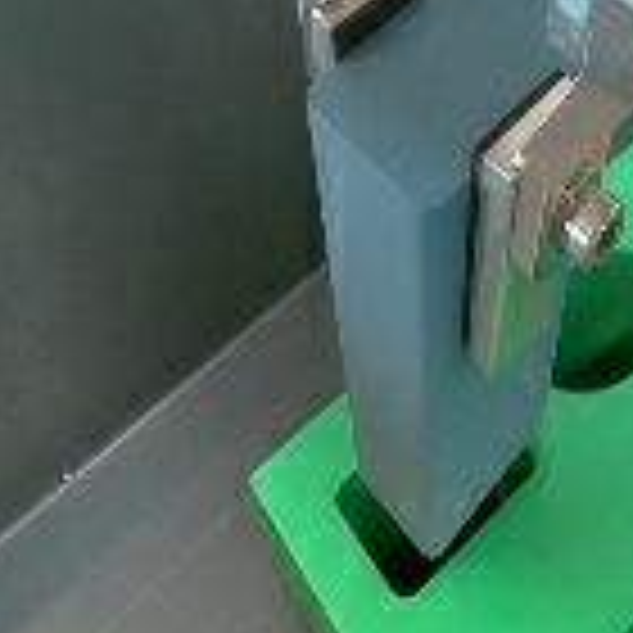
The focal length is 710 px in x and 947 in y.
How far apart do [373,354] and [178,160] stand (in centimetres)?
15.4

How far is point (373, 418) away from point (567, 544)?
0.068 meters

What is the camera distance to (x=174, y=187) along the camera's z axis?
280 millimetres

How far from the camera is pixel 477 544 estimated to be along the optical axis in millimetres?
191

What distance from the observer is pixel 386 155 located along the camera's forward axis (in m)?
0.114

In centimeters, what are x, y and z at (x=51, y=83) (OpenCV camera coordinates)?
(-8.6, -5.7, 24.8)

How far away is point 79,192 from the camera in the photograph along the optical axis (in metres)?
0.262

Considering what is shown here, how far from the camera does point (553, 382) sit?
266 millimetres

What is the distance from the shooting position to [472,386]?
0.146 m

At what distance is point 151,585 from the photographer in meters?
0.258

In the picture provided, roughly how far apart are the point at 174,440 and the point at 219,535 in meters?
0.040

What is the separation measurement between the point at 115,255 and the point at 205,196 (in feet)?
0.126

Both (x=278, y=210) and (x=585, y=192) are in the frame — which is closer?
(x=585, y=192)

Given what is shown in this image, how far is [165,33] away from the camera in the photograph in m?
0.263

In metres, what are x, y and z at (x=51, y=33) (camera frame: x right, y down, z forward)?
(-0.084, -0.068, 0.245)

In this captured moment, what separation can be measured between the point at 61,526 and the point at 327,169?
0.197m

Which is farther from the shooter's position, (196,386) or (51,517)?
(196,386)

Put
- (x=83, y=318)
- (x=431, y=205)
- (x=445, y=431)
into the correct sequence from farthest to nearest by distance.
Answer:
(x=83, y=318), (x=445, y=431), (x=431, y=205)

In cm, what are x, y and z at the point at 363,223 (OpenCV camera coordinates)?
(0.9, -1.2, 12.4)

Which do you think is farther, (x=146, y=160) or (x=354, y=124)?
(x=146, y=160)

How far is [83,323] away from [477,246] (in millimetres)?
195

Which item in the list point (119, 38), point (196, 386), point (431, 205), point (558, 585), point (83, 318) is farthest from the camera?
point (196, 386)

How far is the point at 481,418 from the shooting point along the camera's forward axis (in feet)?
0.512
